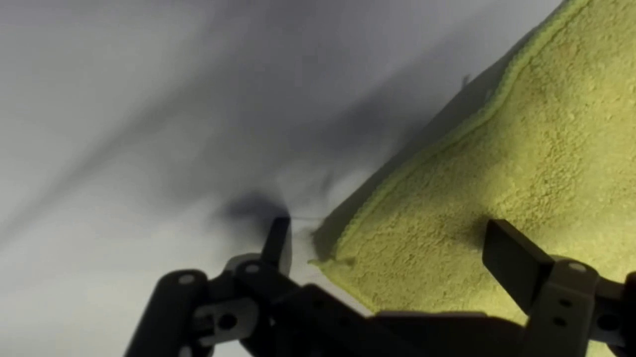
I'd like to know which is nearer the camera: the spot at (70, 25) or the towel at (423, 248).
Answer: spot at (70, 25)
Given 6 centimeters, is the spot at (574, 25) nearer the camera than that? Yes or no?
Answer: No.
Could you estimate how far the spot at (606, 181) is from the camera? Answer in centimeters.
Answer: 16.4
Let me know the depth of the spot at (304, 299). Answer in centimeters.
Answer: 9.2
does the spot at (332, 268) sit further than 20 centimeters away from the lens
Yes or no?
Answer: No.
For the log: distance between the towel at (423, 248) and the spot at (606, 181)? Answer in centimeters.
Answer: 8.6
